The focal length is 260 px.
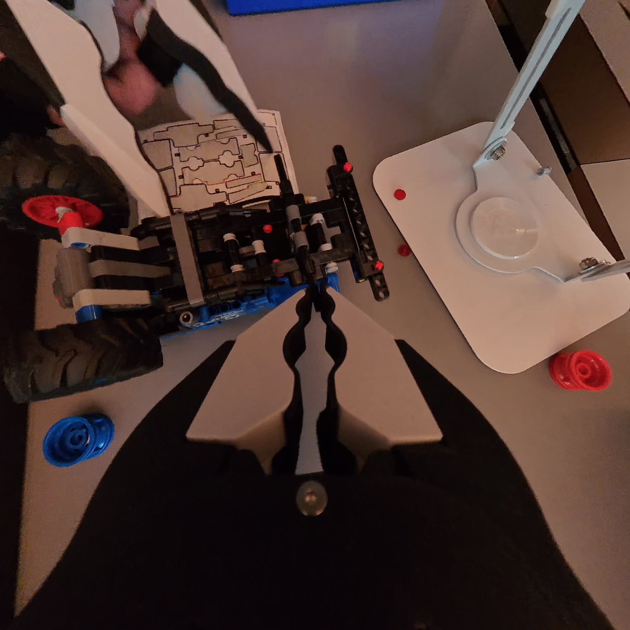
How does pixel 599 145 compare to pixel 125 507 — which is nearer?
pixel 125 507

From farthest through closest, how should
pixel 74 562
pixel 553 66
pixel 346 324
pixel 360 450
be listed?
pixel 553 66
pixel 346 324
pixel 360 450
pixel 74 562

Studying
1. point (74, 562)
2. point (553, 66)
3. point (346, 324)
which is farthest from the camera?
point (553, 66)

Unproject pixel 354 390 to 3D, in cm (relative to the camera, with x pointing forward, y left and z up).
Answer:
(7.6, -1.1, -2.2)

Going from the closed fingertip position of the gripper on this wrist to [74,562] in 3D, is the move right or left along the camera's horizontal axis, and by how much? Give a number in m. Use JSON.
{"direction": "left", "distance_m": 0.041}

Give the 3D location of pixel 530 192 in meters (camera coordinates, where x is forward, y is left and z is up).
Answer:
(0.256, -0.209, 0.119)

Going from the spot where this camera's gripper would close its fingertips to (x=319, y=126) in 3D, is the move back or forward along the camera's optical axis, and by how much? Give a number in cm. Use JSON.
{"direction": "forward", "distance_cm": 11.7}

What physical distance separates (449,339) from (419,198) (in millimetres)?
135

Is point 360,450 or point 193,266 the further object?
point 193,266

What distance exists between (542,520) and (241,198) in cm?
26.5

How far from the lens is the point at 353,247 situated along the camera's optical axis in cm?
15.7

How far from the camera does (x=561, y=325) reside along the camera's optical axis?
0.744ft

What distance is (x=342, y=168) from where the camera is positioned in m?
0.163

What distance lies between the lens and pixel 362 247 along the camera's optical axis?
0.157 meters

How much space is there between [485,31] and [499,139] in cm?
20.4

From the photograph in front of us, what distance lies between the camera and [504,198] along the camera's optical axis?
0.245 m

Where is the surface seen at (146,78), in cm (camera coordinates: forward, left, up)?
(17.7, 11.3, 15.8)

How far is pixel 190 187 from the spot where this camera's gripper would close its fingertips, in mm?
178

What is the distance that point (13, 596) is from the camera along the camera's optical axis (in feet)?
0.542

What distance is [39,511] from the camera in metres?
0.178

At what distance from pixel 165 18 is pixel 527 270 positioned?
0.316 meters

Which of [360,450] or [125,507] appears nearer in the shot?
[125,507]

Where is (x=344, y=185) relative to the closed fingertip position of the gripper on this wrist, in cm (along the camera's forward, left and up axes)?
(1.0, -1.8, 6.5)

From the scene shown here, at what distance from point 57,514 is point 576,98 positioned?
611mm

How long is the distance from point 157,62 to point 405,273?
0.758ft

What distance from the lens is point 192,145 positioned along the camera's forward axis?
253mm

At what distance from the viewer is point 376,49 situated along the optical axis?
299 millimetres
